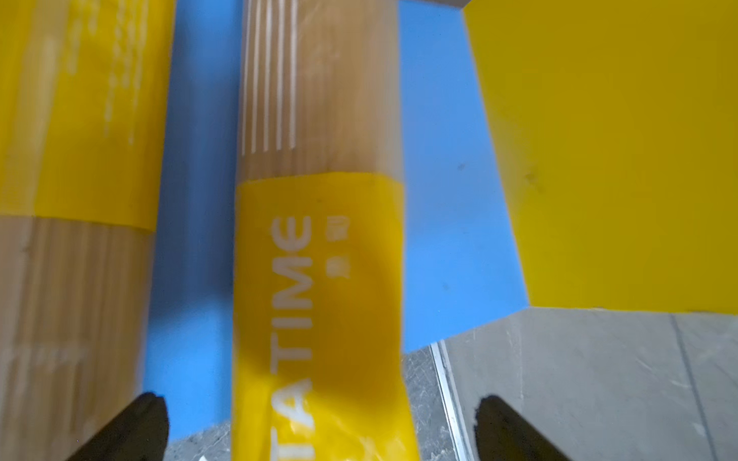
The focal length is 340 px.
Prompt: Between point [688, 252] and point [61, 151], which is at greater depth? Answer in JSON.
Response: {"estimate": "point [688, 252]"}

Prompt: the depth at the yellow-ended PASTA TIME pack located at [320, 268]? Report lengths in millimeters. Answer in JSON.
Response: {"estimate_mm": 128}

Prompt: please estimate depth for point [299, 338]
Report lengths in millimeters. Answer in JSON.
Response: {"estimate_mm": 124}

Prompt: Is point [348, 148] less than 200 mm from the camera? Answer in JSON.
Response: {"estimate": true}

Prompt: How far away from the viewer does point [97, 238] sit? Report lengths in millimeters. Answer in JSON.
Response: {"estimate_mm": 98}

